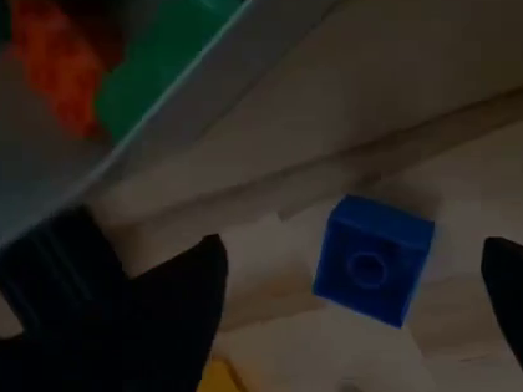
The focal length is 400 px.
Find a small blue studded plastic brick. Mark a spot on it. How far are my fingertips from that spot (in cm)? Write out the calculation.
Where the fingertips would meet: pixel (361, 259), depth ~ 11.0 cm
Small blue studded plastic brick: pixel (377, 239), depth ~ 12.6 cm
Ahead = object depth - fingertip depth = 12.6 - 11.0 = 1.6 cm
Right of the fingertips ~ 0.7 cm
Down from the fingertips ~ -0.3 cm
Distance = sqrt(ahead**2 + right**2 + down**2) = sqrt(1.6**2 + 0.7**2 + (-0.3)**2) = 1.8 cm
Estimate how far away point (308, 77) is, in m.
0.137
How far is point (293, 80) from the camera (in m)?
0.139
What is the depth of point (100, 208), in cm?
19.8
